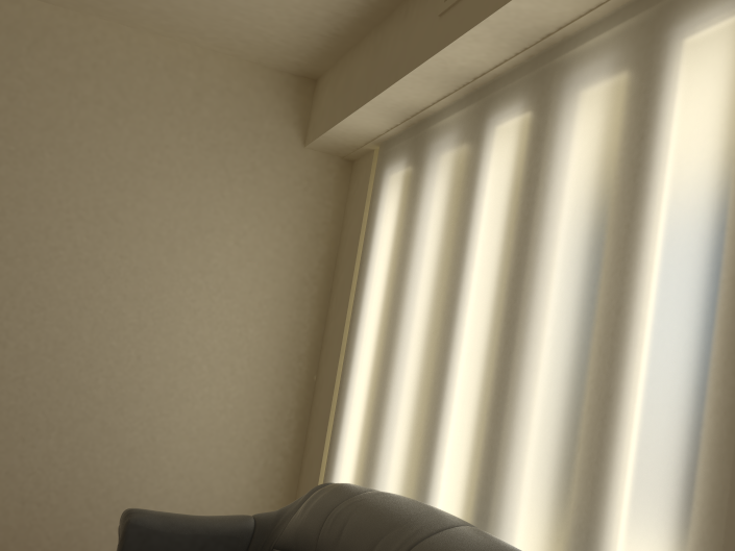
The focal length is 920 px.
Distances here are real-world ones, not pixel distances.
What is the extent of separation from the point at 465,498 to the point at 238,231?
7.75 ft

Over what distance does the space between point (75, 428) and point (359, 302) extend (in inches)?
62.6

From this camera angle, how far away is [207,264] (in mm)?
5015

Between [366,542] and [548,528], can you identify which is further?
[366,542]

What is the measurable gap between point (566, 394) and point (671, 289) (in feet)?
1.70

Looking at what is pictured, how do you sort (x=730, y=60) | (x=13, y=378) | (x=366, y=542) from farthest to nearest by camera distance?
(x=13, y=378)
(x=366, y=542)
(x=730, y=60)

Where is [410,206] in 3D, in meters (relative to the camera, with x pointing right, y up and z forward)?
(0.20, 0.32, 4.32)

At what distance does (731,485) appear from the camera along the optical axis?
2.10 meters

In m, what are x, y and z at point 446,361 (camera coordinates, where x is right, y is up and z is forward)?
(0.31, -0.34, 3.61)

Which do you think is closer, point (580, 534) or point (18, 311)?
point (580, 534)

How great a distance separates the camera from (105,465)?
15.6 feet

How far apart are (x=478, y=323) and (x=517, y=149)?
659 millimetres

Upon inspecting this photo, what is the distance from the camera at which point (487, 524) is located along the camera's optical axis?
3065 mm

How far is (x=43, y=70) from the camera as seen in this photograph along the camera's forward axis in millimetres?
4794

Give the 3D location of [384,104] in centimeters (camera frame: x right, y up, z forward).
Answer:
(8, 79, 430)

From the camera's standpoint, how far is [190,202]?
5.01 metres

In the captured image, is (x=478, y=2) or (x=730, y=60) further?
(x=478, y=2)

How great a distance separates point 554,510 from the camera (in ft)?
8.94

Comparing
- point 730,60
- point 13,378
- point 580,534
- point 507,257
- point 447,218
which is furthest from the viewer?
point 13,378

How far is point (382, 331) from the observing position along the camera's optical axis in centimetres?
432

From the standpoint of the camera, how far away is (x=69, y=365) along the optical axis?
472 cm

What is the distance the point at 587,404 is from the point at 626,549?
0.45 m

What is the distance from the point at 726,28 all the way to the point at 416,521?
167 centimetres
